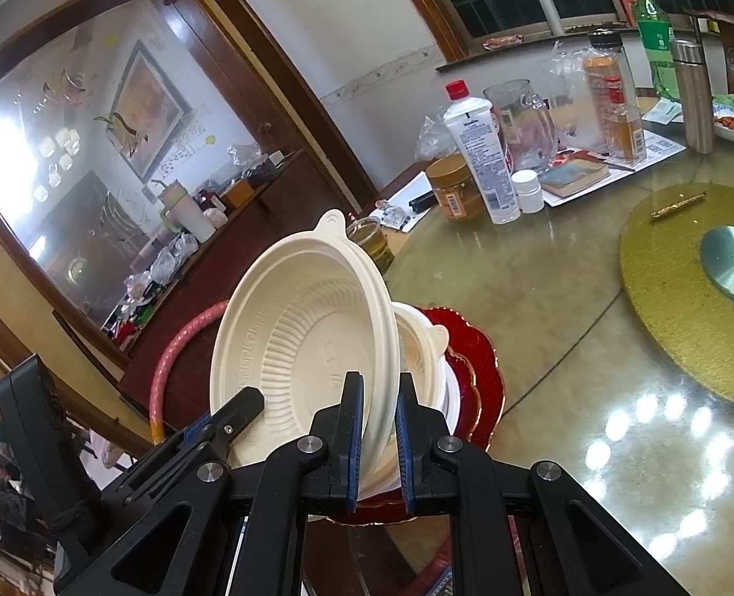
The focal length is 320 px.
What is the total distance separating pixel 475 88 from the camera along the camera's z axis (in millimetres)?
1269

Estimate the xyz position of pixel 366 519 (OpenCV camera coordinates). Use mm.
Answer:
(-2, 149, 181)

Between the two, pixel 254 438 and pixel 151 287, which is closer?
pixel 254 438

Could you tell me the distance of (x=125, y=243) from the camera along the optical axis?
93.1cm

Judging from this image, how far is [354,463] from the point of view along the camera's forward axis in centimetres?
7.6

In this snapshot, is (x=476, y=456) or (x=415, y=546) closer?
(x=476, y=456)

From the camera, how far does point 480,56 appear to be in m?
1.112

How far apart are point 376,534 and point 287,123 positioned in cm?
155.8

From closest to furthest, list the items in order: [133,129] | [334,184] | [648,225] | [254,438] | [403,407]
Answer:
[403,407] → [254,438] → [648,225] → [133,129] → [334,184]

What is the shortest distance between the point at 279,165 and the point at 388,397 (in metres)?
1.482

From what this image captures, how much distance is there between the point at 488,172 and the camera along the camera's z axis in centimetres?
35.6

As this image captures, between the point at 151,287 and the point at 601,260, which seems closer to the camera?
the point at 601,260

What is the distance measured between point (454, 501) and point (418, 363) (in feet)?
0.409

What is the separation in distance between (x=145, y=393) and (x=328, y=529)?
872 millimetres

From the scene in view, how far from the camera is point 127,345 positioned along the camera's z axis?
0.832 meters

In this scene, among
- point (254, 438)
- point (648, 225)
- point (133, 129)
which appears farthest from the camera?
point (133, 129)

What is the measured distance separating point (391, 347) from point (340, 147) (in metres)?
1.713

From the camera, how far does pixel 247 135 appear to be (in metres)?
1.324

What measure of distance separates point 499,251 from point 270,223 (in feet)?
3.424

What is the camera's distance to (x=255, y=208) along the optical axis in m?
1.199

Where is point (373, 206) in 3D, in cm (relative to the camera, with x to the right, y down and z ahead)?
(1.3, -20.5, 70.7)

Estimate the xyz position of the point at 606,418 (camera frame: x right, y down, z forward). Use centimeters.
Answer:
(20.0, 10.0, 20.2)

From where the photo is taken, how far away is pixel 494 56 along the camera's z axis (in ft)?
3.597
